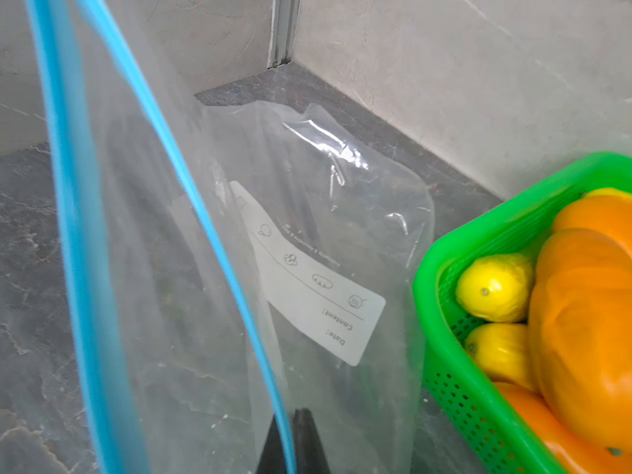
Input: Between pixel 15,364 and pixel 583,68, which is further from where the shot was taken? Tell me briefly.
Output: When pixel 583,68 and pixel 15,364 are compared by camera distance, the farther is pixel 583,68.
Input: What distance is pixel 540,351 from the camera at? Tell me briefly.
Output: The estimated depth of pixel 540,351 from the camera is 207 mm.
Input: Range to pixel 504,383? Tell me briefly.
Output: Along the camera's viewing axis, pixel 504,383 is 227 mm out.
Input: Depth of pixel 615,383 from the viewer? Tell me briefly.
Output: Pixel 615,383 has a depth from the camera of 178 mm.
Input: Depth check: is pixel 334,68 in front of pixel 466,13 from the camera's point of view? True or false?
Output: false
Input: How far apart are pixel 583,68 and pixel 504,383 in real space, point to point? Tell me briefly.
Output: Pixel 504,383 lies at a distance from pixel 583,68 of about 339 mm.
Input: Distance, pixel 334,68 to pixel 615,383? Tell me briefly.
Output: Straight-line distance, pixel 334,68 to pixel 615,383: 550 mm.
